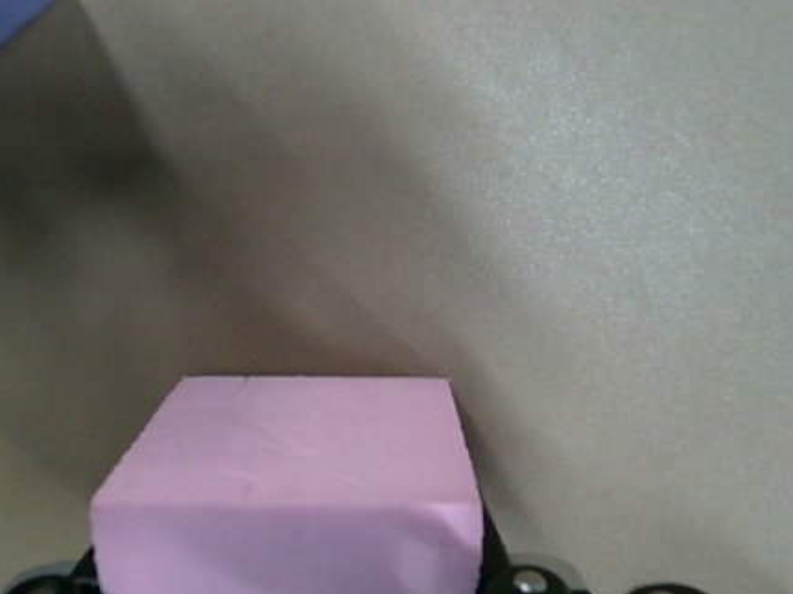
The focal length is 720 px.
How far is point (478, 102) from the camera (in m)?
0.154
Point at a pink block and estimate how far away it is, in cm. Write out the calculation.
Location: (286, 526)
Opposite edges: (93, 534), (480, 534)
Size in pixels = 480 - 93 = 387 px
Actual size ≈ 5.9 cm
Depth = focal length * actual size / size in pixels = 720 * 5.9 / 387 = 11.0 cm
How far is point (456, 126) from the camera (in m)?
0.155
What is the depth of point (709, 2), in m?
0.148
